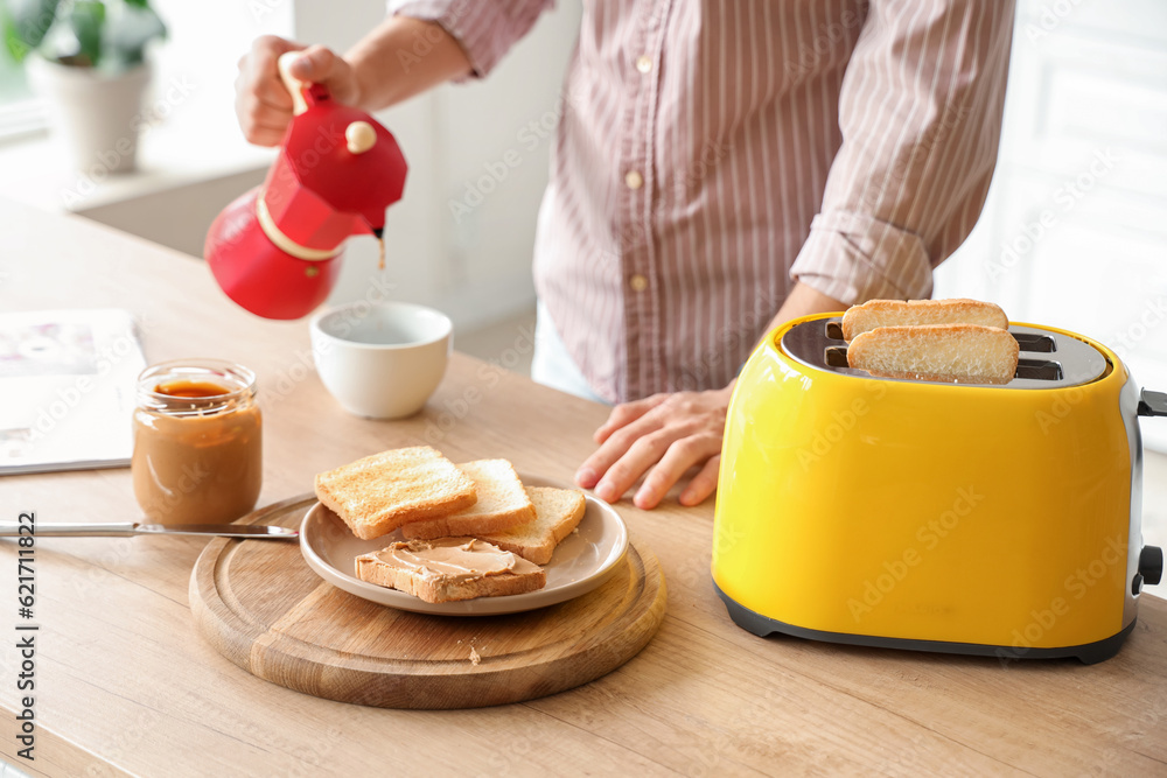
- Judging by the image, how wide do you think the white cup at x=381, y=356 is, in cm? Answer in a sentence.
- A gripper closing on the white cup at x=381, y=356 needs an opening of about 10.0 centimeters.
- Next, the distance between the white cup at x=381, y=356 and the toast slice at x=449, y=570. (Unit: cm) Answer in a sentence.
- The 3D distance between the white cup at x=381, y=356 and the toast slice at x=449, y=570 comes to 29.0 centimeters.
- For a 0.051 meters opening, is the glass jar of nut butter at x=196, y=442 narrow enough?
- no
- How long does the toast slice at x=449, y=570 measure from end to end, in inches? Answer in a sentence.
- At its longest, the toast slice at x=449, y=570 measures roughly 4.3 inches.
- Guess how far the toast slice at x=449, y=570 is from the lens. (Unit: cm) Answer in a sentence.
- From the viewpoint of this photo, the toast slice at x=449, y=570 is 98.3 centimeters away.
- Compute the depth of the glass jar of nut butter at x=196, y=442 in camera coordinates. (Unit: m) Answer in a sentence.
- The glass jar of nut butter at x=196, y=442 sits 1.083 meters from the camera.
